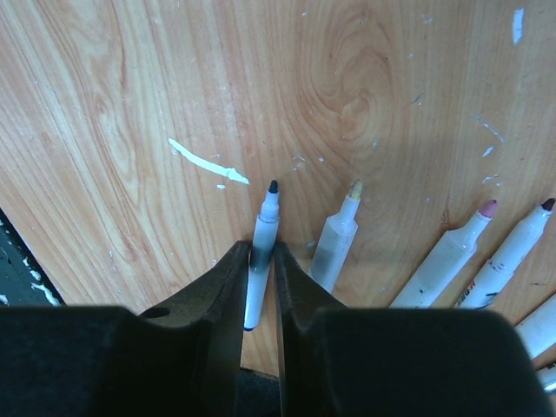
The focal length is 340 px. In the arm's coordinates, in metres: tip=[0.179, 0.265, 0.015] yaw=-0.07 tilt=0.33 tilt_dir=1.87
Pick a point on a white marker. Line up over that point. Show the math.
White marker: pixel (267, 223)
Going straight down, the gripper lands at: (260, 250)
Error right in the image ≈ 0.004 m
Error up in the image ≈ 0.017 m
Image right, in the arm's axes = (cos(yaw), sin(yaw)) = (cos(-0.07), sin(-0.07)) = (0.998, -0.070)
Image up, in the arm's axes = (-sin(yaw), cos(yaw)) = (0.070, 0.998)
Move = error right × image right + error up × image up = 0.004 × (0.998, -0.070) + 0.017 × (0.070, 0.998) = (0.005, 0.017) m
Target = tip + move = (0.179, 0.265) + (0.005, 0.017) = (0.184, 0.282) m
Length of the move = √(0.005² + 0.017²) = 0.018 m
Lined up before the move (within 0.02 m)? 0.018 < 0.02, so yes
